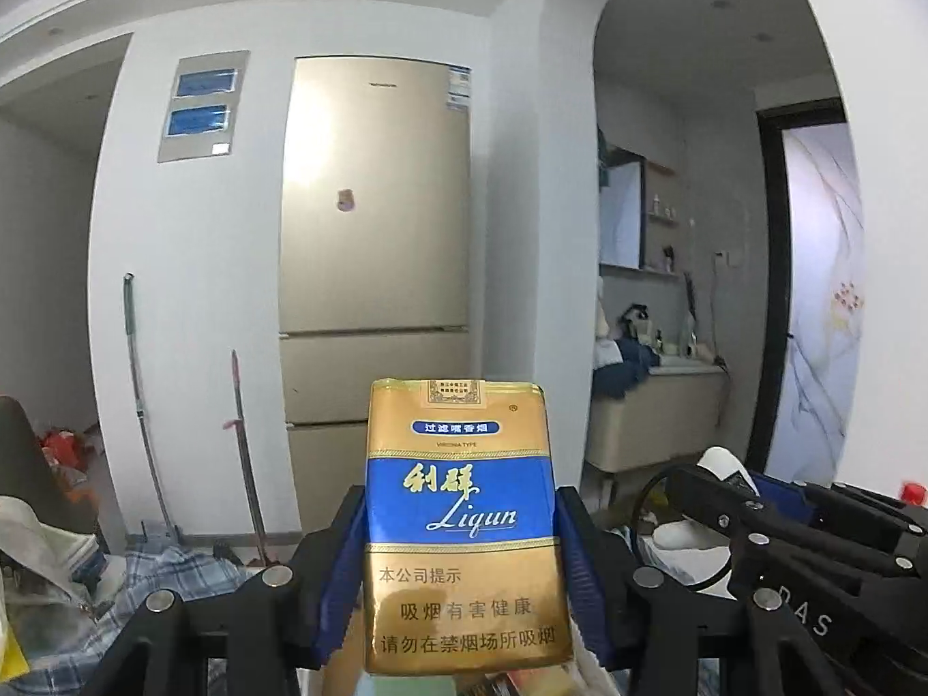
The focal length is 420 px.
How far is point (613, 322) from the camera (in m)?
1.919
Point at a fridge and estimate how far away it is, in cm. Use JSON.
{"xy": [378, 134], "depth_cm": 97.3}
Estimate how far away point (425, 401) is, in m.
0.125
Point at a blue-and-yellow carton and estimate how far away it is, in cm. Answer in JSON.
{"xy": [464, 589], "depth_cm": 9.6}
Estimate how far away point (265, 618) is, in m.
0.061
